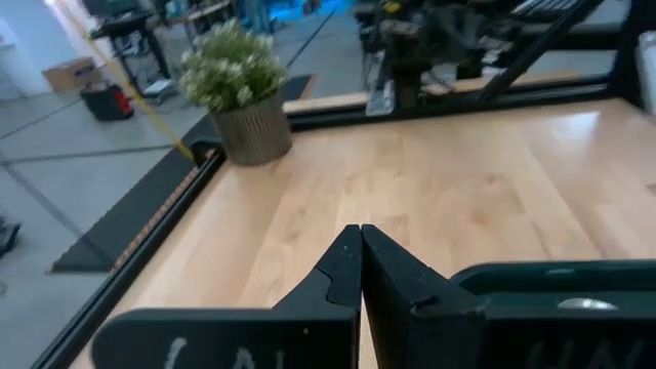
Input: How about the plant, does it exceed 400 mm across? True or false?
Output: False.
